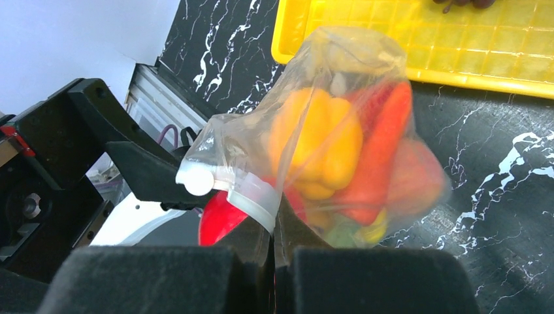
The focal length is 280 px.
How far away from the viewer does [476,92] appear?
31.6 cm

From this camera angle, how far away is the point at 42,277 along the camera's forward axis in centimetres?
15.4

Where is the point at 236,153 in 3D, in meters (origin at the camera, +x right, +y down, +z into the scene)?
(-0.021, -0.003, 0.143)

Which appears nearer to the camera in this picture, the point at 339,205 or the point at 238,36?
the point at 339,205

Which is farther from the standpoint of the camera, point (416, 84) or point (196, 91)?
point (196, 91)

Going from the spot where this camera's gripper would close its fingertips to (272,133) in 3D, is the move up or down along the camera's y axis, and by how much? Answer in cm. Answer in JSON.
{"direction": "up", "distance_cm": 3.3}

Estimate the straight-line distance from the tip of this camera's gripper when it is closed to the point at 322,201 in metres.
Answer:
0.035

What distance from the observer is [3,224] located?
0.147 metres

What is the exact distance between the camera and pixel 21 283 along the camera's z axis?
0.422 feet

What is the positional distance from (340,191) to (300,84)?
3.04 inches

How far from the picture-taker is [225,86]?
1.627ft

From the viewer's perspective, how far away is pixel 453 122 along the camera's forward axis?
1.084 feet

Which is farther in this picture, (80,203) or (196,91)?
(196,91)

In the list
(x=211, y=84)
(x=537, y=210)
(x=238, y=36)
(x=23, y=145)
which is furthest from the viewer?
(x=211, y=84)

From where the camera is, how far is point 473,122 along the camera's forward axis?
0.321 m

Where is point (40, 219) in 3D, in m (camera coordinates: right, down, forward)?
(-0.140, 0.035, 0.165)

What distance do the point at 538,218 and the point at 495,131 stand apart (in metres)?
0.102

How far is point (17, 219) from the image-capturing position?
0.155 metres

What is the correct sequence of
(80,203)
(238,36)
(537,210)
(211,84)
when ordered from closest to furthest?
(80,203) → (537,210) → (238,36) → (211,84)

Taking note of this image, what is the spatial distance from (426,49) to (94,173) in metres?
0.717

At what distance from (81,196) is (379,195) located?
0.208m

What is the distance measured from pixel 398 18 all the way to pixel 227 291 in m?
0.399

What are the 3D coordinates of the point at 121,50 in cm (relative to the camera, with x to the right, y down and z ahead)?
(-31.1, -21.8, 55.8)

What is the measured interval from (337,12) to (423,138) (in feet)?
0.666

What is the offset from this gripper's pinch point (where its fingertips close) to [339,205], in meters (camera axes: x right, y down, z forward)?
(0.040, 0.009, 0.027)

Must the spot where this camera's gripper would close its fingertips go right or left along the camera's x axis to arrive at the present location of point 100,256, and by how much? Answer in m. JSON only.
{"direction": "left", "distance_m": 0.019}

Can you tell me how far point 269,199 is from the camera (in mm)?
108
